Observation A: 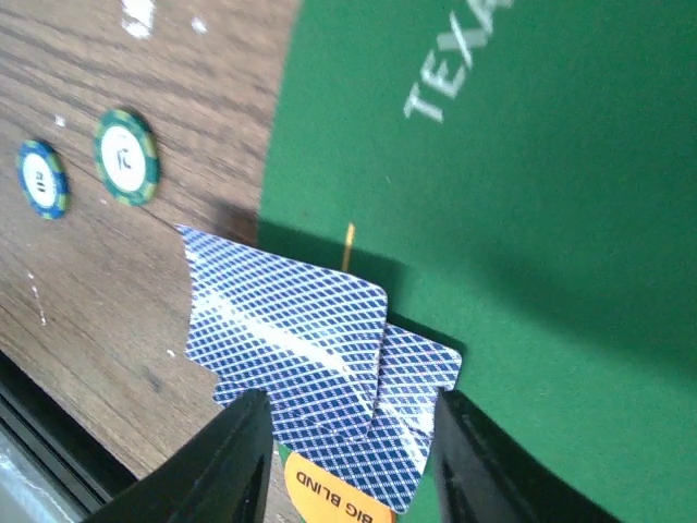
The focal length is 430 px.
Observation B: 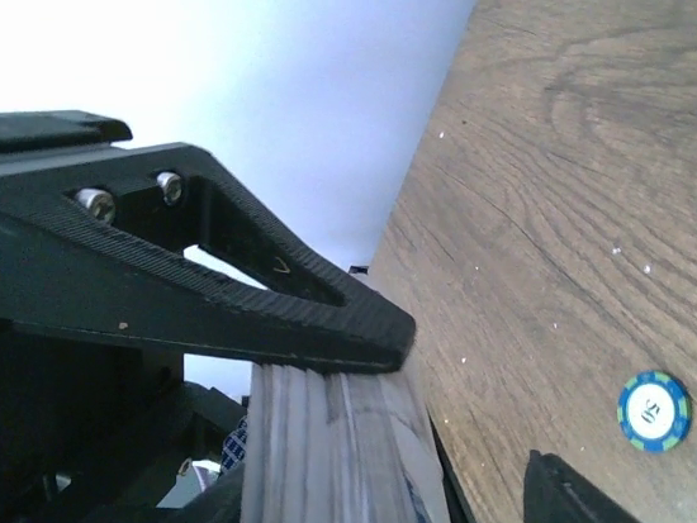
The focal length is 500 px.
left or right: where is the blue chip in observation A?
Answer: left
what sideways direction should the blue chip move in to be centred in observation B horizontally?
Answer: left
